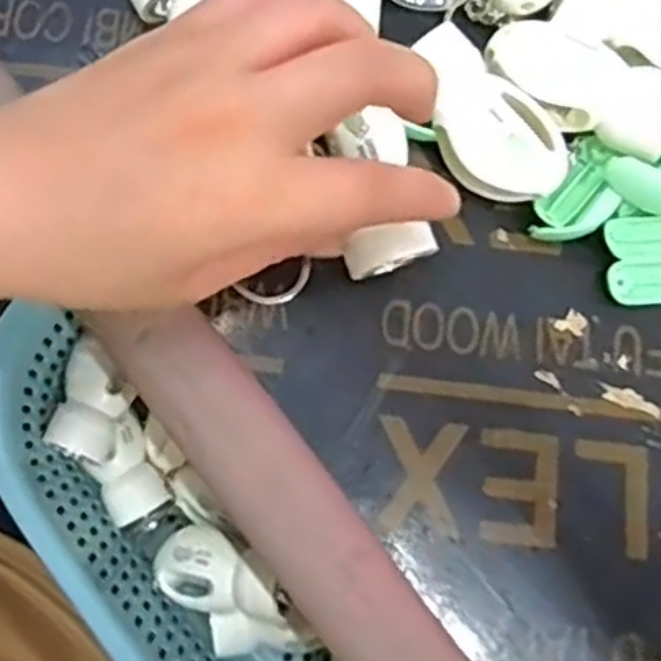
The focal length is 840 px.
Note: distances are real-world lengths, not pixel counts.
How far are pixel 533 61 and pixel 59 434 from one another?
0.253 m

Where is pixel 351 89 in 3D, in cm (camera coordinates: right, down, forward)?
(0.5, -6.3, 21.5)

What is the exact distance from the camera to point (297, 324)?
29.8 centimetres

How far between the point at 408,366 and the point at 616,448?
74mm

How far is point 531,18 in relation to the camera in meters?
0.306

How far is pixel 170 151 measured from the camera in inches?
8.30

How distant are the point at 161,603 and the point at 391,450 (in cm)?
16.8

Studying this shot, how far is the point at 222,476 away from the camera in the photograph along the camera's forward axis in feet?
0.921

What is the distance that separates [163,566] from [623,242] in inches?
9.65

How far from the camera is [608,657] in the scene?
0.303 meters

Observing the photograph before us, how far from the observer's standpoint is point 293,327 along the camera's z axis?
298mm

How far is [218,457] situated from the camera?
281 millimetres

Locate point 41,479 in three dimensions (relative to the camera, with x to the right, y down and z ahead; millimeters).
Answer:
(-128, 64, 363)

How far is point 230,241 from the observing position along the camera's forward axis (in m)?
0.218

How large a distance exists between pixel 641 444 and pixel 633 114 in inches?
4.37

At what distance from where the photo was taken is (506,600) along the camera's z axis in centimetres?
29.9

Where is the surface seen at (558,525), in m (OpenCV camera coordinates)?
(0.072, 0.062, 0.305)
